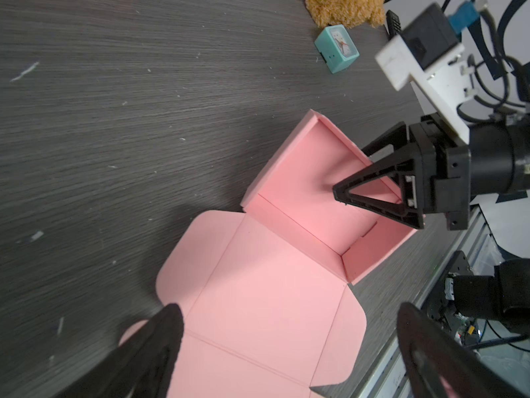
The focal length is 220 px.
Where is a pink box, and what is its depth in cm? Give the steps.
Position in the image: (257, 271)
Opposite edges: (206, 211), (352, 366)
Apparent span = √((352 - 206)² + (366 - 211)²) = 213 px
Real span ≈ 20.7 cm
Distance = focal length × real span / apparent span = 220 × 20.7 / 213 = 21.4 cm
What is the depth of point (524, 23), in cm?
44.7
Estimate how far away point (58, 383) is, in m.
0.138
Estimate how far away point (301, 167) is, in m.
0.224
